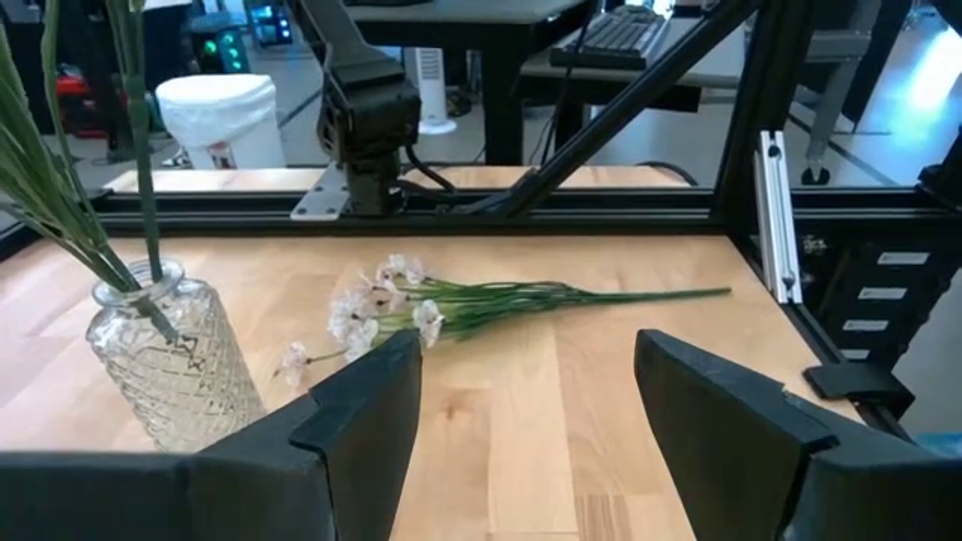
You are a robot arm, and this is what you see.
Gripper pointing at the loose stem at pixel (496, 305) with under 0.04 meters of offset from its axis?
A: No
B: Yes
A: No

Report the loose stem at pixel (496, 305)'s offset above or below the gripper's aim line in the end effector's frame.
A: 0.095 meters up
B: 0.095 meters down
B: 0.095 meters down

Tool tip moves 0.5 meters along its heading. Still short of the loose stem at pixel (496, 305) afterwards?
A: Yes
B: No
B: No

